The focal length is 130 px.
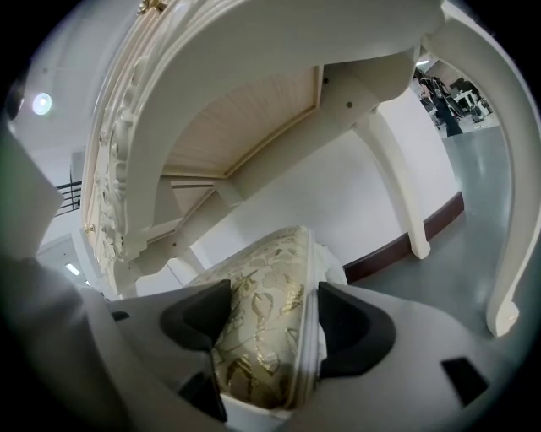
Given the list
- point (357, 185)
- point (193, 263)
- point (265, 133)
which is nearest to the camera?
point (265, 133)

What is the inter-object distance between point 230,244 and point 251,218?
0.630 ft

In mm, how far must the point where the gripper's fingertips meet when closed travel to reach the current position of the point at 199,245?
707

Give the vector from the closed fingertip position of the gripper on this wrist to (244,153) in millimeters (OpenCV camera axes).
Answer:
(-68, -228, 212)

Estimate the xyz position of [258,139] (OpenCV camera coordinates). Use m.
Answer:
(-0.036, -0.197, 0.291)

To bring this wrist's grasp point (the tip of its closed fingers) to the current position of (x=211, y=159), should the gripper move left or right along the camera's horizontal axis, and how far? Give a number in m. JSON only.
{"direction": "left", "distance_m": 0.125}

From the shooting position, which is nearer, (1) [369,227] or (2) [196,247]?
(1) [369,227]

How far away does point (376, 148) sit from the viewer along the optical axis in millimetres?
290

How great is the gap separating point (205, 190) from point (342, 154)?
46.8 centimetres

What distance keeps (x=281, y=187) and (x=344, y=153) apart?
0.253 m

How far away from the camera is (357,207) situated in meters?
0.417

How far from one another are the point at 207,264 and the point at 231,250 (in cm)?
22.3

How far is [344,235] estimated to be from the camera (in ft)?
1.505

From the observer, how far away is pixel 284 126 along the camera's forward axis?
0.950 ft

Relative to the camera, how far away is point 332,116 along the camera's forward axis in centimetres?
31.5

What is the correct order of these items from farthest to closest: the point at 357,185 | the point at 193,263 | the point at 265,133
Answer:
the point at 193,263 → the point at 357,185 → the point at 265,133

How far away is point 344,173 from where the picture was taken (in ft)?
1.305

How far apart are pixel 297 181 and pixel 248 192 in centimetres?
18.0

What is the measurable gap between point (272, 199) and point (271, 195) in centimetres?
1.7

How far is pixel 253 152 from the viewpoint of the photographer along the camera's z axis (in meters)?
0.329

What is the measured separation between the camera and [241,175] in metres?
0.426

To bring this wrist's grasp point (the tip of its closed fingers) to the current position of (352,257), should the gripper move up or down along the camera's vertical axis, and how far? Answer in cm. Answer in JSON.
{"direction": "down", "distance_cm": 11.5}

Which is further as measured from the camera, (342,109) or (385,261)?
(385,261)

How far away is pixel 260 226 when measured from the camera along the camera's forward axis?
53.8cm

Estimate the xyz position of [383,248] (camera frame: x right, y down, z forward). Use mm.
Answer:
(456, 127, 420)

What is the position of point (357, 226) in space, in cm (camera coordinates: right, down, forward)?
(32.4, 3.4, 43.6)

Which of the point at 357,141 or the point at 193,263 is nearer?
the point at 357,141
